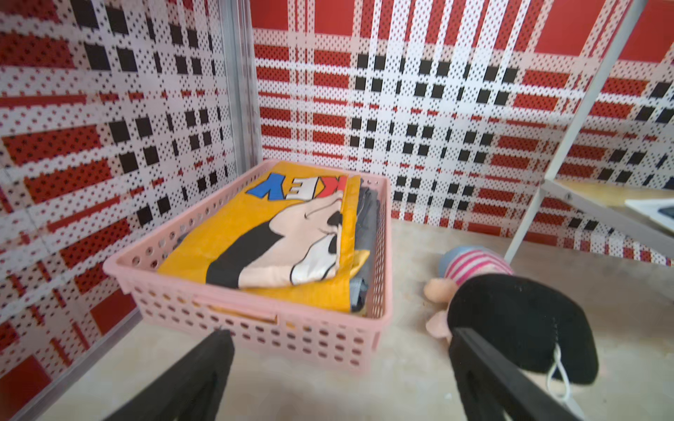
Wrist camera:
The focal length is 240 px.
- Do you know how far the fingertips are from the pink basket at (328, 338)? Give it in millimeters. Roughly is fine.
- About 120 mm straight-line.
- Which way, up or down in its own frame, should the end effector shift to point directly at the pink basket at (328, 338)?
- You'd move down.
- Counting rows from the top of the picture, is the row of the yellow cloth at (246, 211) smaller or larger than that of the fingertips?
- The row number is smaller for the yellow cloth at (246, 211).
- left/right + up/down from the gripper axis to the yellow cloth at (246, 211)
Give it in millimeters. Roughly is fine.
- Shift 120 mm left and 53 mm down.
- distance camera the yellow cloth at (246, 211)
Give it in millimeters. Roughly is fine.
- 304 mm, roughly.
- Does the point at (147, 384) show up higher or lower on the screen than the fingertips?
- In the shot, the point at (147, 384) appears lower than the fingertips.
